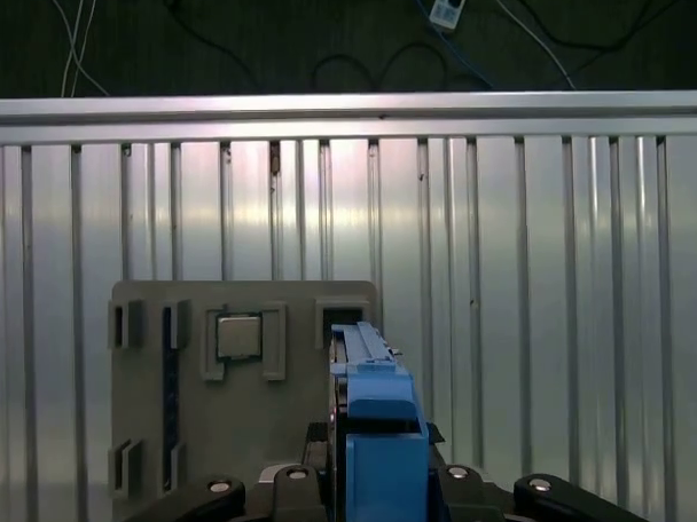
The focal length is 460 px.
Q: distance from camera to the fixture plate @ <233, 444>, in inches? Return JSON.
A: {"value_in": 13.9}
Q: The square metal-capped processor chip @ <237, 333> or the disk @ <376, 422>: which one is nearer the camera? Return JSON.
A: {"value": "disk"}
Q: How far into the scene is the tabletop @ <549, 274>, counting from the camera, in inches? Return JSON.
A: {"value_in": 14.7}
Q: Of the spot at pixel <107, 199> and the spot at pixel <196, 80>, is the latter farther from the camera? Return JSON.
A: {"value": true}
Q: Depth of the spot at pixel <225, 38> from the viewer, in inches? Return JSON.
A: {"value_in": 47.9}
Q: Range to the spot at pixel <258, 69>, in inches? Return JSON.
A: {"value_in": 47.9}
